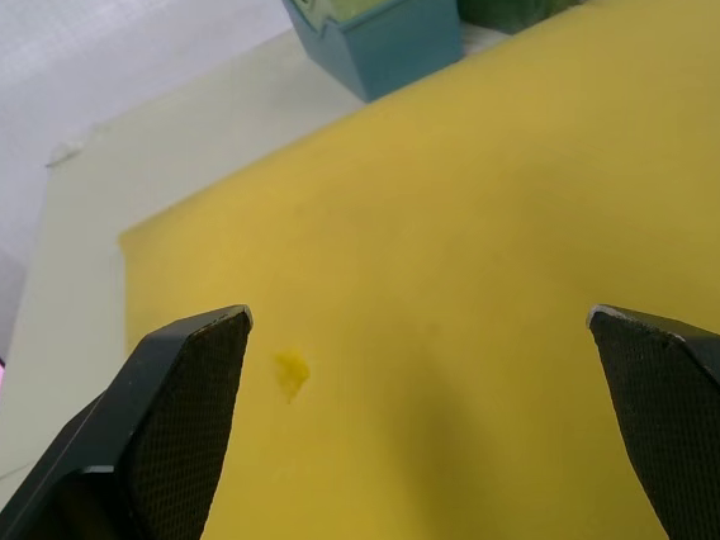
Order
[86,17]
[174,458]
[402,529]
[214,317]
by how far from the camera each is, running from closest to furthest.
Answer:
1. [174,458]
2. [214,317]
3. [402,529]
4. [86,17]

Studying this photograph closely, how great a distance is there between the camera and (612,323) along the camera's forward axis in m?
0.091

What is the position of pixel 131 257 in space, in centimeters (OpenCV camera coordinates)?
(-15.2, -0.8, 33.4)

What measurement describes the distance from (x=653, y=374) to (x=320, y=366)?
0.489ft

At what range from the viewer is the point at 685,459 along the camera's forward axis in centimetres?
7.0

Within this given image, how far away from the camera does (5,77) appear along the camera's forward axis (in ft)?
1.938

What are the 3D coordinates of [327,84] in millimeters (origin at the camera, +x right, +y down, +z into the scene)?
(-26, -153, 412)

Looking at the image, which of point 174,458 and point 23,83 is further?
point 23,83

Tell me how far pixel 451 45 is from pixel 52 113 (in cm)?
52.2

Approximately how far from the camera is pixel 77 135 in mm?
615

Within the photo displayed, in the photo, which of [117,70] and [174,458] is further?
[117,70]

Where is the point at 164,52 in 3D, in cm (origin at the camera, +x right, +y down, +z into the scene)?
(-24.0, -26.7, 61.8)

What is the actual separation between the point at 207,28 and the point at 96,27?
123 mm

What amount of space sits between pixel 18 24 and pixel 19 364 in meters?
0.442

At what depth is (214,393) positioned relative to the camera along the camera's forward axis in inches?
3.21

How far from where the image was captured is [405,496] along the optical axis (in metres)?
0.151

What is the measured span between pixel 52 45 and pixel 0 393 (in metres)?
0.452

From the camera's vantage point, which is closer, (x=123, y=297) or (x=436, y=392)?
(x=436, y=392)

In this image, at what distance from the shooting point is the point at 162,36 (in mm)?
608

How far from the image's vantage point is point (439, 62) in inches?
14.35

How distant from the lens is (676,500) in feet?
0.235

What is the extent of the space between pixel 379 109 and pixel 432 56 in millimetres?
61

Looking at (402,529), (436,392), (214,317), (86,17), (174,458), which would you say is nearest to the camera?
(174,458)
